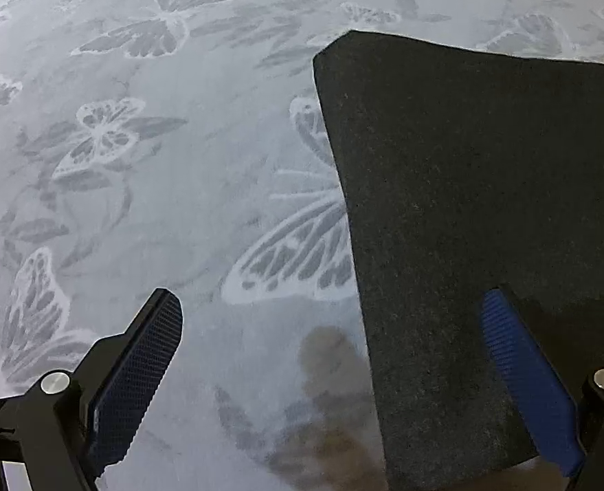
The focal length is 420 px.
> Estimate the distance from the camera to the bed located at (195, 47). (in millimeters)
That's 293mm.
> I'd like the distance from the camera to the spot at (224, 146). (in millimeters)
Roughly 230mm from the viewpoint.
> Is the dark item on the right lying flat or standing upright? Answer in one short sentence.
It is lying flat.
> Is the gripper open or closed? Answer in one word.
Open
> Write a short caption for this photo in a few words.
Gripper above dark fabric on a butterfly-print sheet
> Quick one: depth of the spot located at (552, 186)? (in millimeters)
It's about 170mm away.
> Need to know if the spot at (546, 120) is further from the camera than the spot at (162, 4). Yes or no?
No.
